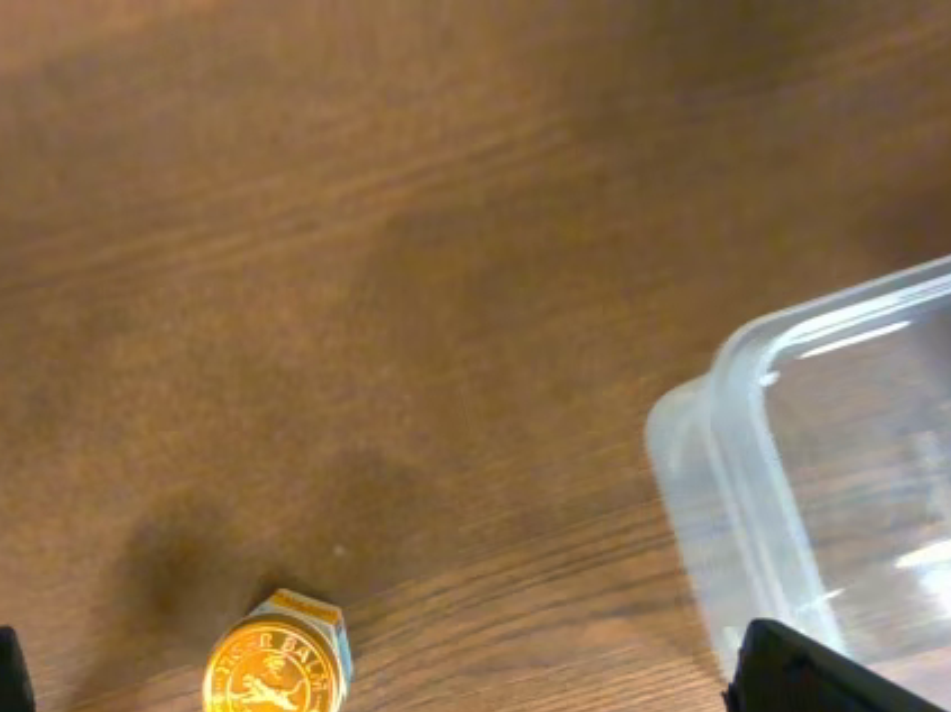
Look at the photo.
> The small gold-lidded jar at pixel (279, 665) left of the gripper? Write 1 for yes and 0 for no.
1
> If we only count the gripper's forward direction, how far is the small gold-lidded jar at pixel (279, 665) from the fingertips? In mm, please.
83 mm forward.
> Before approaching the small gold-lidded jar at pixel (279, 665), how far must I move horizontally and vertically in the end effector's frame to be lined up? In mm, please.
31 mm left / 86 mm down.
